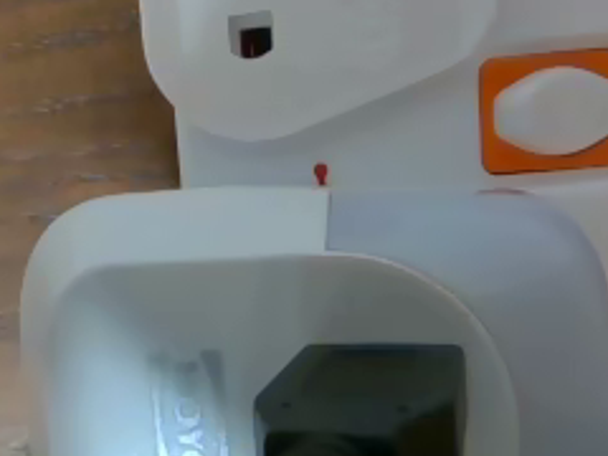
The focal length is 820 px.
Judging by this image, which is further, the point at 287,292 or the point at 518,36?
the point at 518,36

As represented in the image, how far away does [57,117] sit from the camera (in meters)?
0.150

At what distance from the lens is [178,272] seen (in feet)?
0.293

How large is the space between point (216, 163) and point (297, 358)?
0.147ft

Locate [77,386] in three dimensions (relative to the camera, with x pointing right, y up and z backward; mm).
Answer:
(-27, -19, -93)

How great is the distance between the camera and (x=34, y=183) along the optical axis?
0.498 ft

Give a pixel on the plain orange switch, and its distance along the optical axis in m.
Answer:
(558,110), 0.116 m

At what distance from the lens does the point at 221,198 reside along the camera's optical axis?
9.4 centimetres

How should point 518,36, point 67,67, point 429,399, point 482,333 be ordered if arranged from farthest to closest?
1. point 67,67
2. point 518,36
3. point 482,333
4. point 429,399

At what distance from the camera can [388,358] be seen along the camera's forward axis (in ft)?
0.266

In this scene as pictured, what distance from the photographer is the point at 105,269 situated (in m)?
0.091

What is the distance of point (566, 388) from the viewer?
8.8 cm

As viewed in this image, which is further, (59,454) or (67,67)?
(67,67)

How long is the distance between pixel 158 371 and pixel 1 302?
78mm

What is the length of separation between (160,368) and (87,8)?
0.083 meters

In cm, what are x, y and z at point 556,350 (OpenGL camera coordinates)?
(2.5, -1.3, -8.8)

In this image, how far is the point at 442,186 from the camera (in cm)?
11.7

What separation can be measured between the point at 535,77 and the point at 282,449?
74mm

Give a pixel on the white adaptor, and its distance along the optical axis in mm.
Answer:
[171, 406], 91 mm
